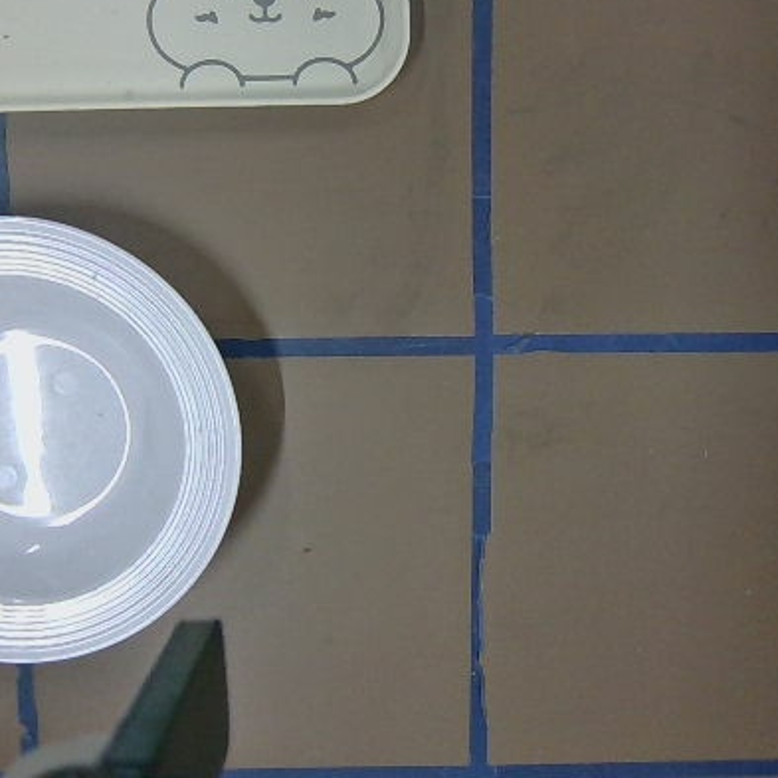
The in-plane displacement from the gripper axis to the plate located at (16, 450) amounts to 23 centimetres to the left and 5 centimetres down.
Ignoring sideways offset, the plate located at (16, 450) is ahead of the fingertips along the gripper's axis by 31 centimetres.
